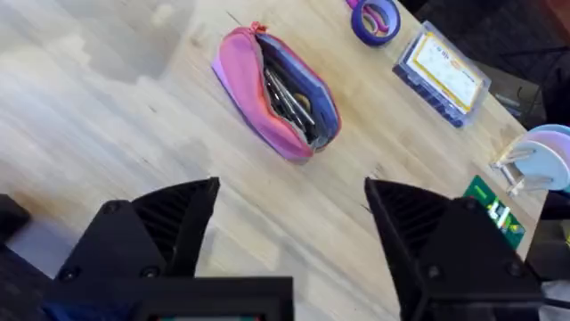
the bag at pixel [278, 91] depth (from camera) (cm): 51.5
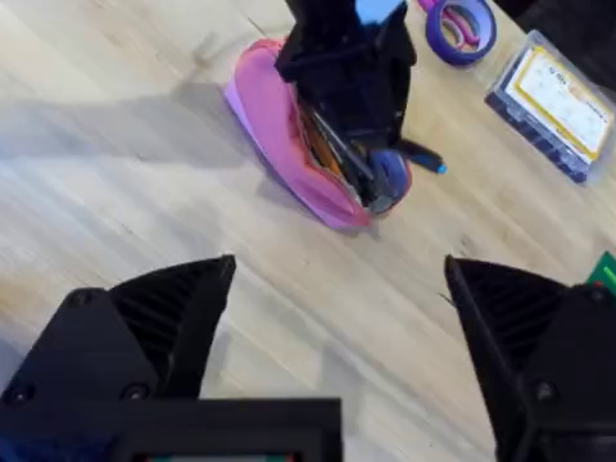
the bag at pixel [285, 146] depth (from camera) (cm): 47.4
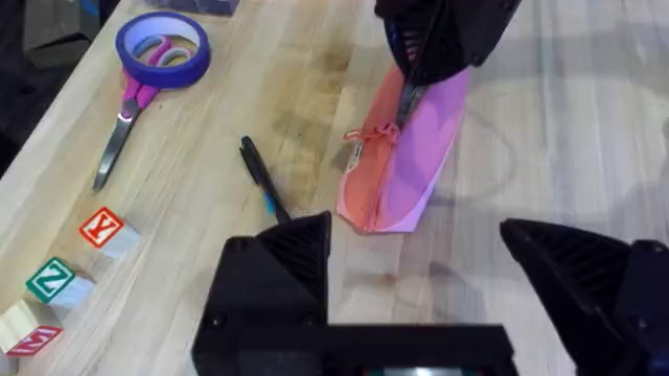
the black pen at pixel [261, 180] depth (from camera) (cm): 37.5
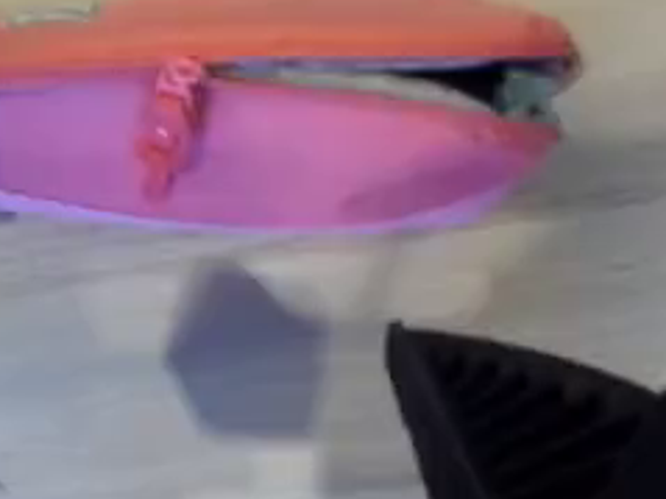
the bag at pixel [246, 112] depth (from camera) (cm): 31.3
